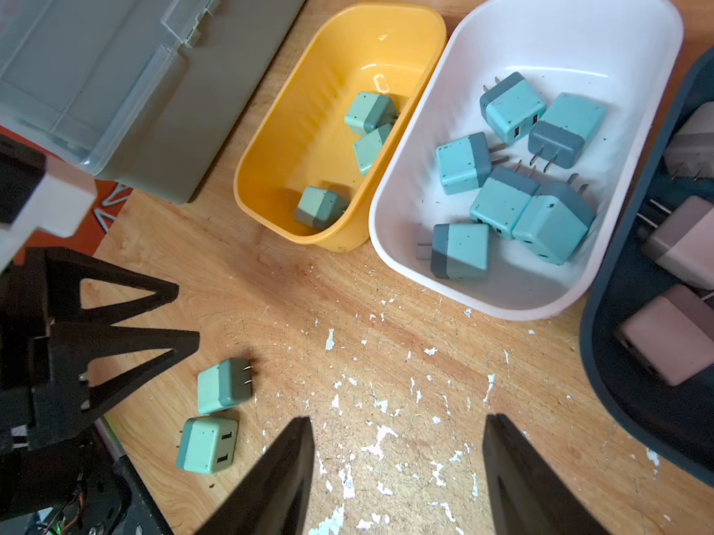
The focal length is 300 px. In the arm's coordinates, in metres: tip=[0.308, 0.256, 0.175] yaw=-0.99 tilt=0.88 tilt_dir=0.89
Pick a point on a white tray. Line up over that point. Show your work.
White tray: at (595, 49)
Spot straight below the gripper: (470, 402)
Offset right in the picture ≈ 0.127 m
Offset up in the picture ≈ 0.252 m
Picture right, in the arm's axes = (cos(yaw), sin(yaw)) = (cos(-0.99), sin(-0.99)) = (0.549, -0.836)
Picture up, in the arm's axes = (-sin(yaw), cos(yaw)) = (0.836, 0.549)
Move = offset right * picture right + offset up * picture up = 0.127 * (0.549, -0.836) + 0.252 * (0.836, 0.549) = (0.280, 0.032) m
New position = tip + move = (0.308, 0.256) + (0.280, 0.032) = (0.588, 0.288) m
Length of the move = sqrt(0.280^2 + 0.032^2) = 0.282 m
Already lined up (within 0.02 m)? 0.282 >= 0.02, so no
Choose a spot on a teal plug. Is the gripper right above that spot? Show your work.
Teal plug: at (209, 435)
Spot straight below the gripper: (470, 402)
Offset right in the picture ≈ -0.242 m
Offset up in the picture ≈ -0.031 m
Picture right, in the arm's axes = (cos(yaw), sin(yaw)) = (cos(-0.99), sin(-0.99)) = (0.549, -0.836)
Picture up, in the arm's axes = (-sin(yaw), cos(yaw)) = (0.836, 0.549)
Move = offset right * picture right + offset up * picture up = -0.242 * (0.549, -0.836) + (-0.031) * (0.836, 0.549) = (-0.159, 0.185) m
New position = tip + move = (0.308, 0.256) + (-0.159, 0.185) = (0.149, 0.441) m
Length of the move = sqrt((-0.159)^2 + 0.185^2) = 0.244 m
Lined up (within 0.02 m)? 0.244 >= 0.02, so no
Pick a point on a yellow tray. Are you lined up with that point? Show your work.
Yellow tray: at (375, 49)
Spot straight below the gripper: (470, 402)
Offset right in the picture ≈ -0.079 m
Offset up in the picture ≈ 0.366 m
Picture right, in the arm's axes = (cos(yaw), sin(yaw)) = (cos(-0.99), sin(-0.99)) = (0.549, -0.836)
Picture up, in the arm's axes = (-sin(yaw), cos(yaw)) = (0.836, 0.549)
Move = offset right * picture right + offset up * picture up = -0.079 * (0.549, -0.836) + 0.366 * (0.836, 0.549) = (0.263, 0.267) m
New position = tip + move = (0.308, 0.256) + (0.263, 0.267) = (0.571, 0.523) m
Length of the move = sqrt(0.263^2 + 0.267^2) = 0.375 m
Lined up (within 0.02 m)? 0.375 >= 0.02, so no
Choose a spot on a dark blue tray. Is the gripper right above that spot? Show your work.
Dark blue tray: at (688, 420)
Spot straight below the gripper: (470, 402)
Offset right in the picture ≈ 0.134 m
Offset up in the picture ≈ -0.007 m
Picture right, in the arm's axes = (cos(yaw), sin(yaw)) = (cos(-0.99), sin(-0.99)) = (0.549, -0.836)
Picture up, in the arm's axes = (-sin(yaw), cos(yaw)) = (0.836, 0.549)
Move = offset right * picture right + offset up * picture up = 0.134 * (0.549, -0.836) + (-0.007) * (0.836, 0.549) = (0.068, -0.116) m
New position = tip + move = (0.308, 0.256) + (0.068, -0.116) = (0.376, 0.140) m
Length of the move = sqrt(0.068^2 + (-0.116)^2) = 0.134 m
Lined up (within 0.02 m)? 0.134 >= 0.02, so no
